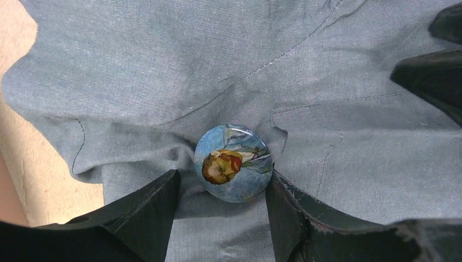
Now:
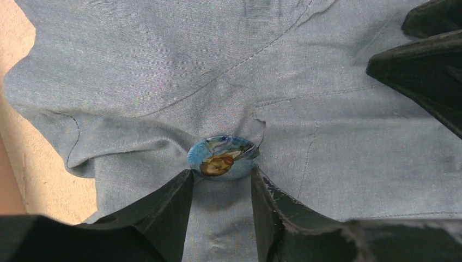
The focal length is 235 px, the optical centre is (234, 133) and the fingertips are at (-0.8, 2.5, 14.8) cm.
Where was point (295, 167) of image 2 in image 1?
[310, 176]
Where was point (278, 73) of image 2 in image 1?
[299, 79]
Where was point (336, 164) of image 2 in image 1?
[354, 173]
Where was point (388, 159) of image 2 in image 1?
[407, 168]
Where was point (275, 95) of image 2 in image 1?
[294, 101]
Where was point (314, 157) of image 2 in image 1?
[331, 166]
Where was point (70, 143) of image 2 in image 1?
[74, 146]
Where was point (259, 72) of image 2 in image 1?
[278, 78]
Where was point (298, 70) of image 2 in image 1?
[320, 75]
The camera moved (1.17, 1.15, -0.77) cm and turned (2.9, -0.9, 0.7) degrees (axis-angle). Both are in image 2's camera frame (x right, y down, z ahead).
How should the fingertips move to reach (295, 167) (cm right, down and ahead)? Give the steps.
Same point in image 1: (310, 176)
Lens distortion: small
Without the rotation = (310, 176) rotated by (-2.9, 0.9, -0.7) degrees = (316, 188)
Parallax in x = 316 − 295 = 21 px
Pixels from centre = 316 − 234 = 82 px
Depth = (focal length × move right − pixels from centre × move ahead) / parallax = (235 × 1.17 − 82 × (-0.77)) / 21 = (274.95 − (-63.14)) / 21 = 338.09 / 21 = 16.1 cm
Right of the camera = (x − centre x) × depth / focal length = (295 − 234) × 16.1 / 235 = 4.2 cm
Down from the camera = (y − centre y) × depth / focal length = (167 − 133) × 16.1 / 235 = 2.3 cm
Offset = (right, down, depth) − fingertips = (4.2, 2.3, 16.1) − (-0.8, 2.5, 14.8) = (5.0, -0.2, 1.3) cm
Between the fingers? maybe
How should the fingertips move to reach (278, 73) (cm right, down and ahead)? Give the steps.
Same point in image 1: (299, 79)
Lens distortion: small
Without the rotation = (299, 79) rotated by (-2.9, 0.9, -0.7) degrees = (302, 90)
Parallax in x = 302 − 278 = 24 px
Pixels from centre = 302 − 234 = 68 px
Depth = (focal length × move right − pixels from centre × move ahead) / parallax = (235 × 1.17 − 68 × (-0.77)) / 24 = (274.95 − (-52.36)) / 24 = 327.31 / 24 = 13.6 cm
Right of the camera = (x − centre x) × depth / focal length = (278 − 234) × 13.6 / 235 = 2.5 cm
Down from the camera = (y − centre y) × depth / focal length = (73 − 133) × 13.6 / 235 = -3.5 cm
Offset = (right, down, depth) − fingertips = (2.5, -3.5, 13.6) − (-0.8, 2.5, 14.8) = (3.3, -6.0, -1.2) cm
Between the fingers? no
